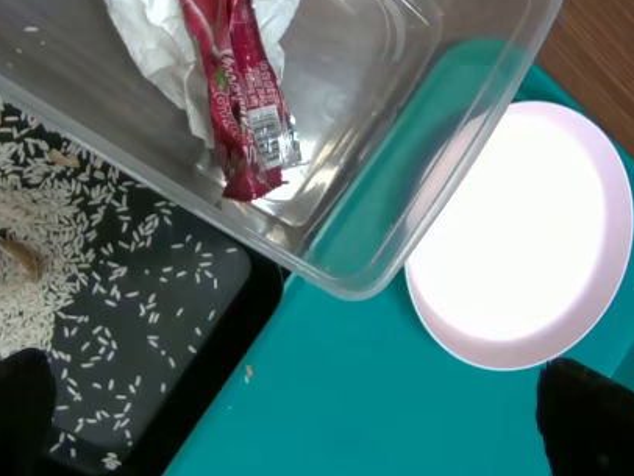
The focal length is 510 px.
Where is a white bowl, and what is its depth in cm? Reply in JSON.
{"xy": [517, 261], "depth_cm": 36.8}
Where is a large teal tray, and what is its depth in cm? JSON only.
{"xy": [361, 404], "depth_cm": 34.8}
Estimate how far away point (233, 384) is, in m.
0.320
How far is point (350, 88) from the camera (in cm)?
31.4
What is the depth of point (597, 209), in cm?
37.1
